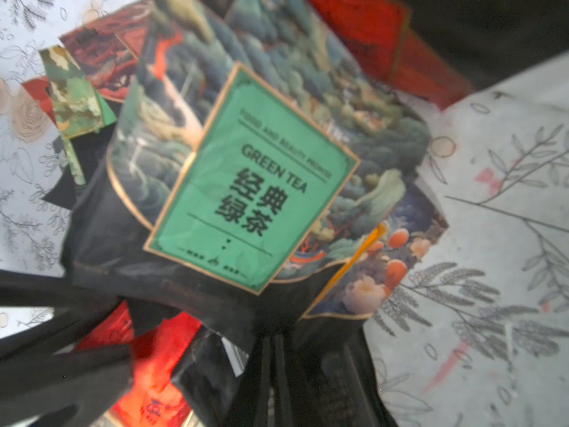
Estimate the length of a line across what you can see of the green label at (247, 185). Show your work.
Real size ≈ 3.5 cm
Opposite edges: (194, 158), (315, 219)
Apparent size = √((315 - 194)² + (219 - 158)²) = 136 px
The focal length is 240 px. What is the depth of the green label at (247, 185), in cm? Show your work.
Depth = focal length · real size / apparent size = 240 · 3.5 / 136 = 6.2 cm
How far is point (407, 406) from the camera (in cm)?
8.9
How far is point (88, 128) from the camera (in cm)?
10.0
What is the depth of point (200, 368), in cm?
9.0
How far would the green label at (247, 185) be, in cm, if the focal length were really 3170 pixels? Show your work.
Depth = focal length · real size / apparent size = 3170 · 3.5 / 136 = 81.6 cm
